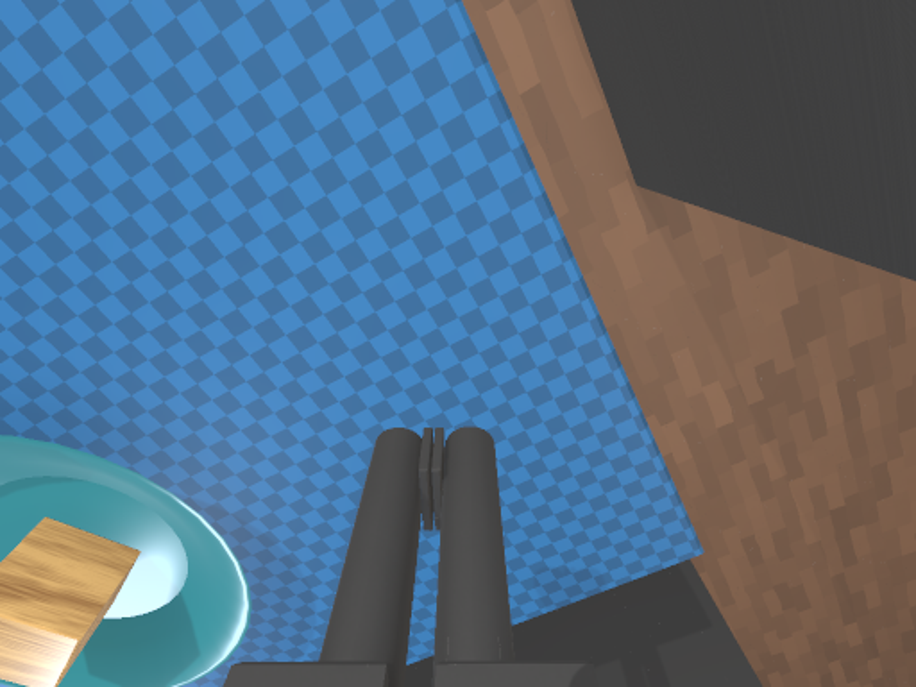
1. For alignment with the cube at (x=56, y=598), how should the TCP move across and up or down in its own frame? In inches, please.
Left 6.4 inches, down 3.9 inches
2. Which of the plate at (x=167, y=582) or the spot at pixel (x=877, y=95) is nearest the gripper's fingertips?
The plate at (x=167, y=582)
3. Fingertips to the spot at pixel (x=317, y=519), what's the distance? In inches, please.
~5.3 inches
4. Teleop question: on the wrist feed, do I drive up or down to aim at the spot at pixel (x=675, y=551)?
Down
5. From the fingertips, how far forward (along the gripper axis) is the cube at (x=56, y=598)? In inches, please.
~1.0 inches
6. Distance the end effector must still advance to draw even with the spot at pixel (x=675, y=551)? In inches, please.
~3.0 inches
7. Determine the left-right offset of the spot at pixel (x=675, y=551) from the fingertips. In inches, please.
Right 4.8 inches
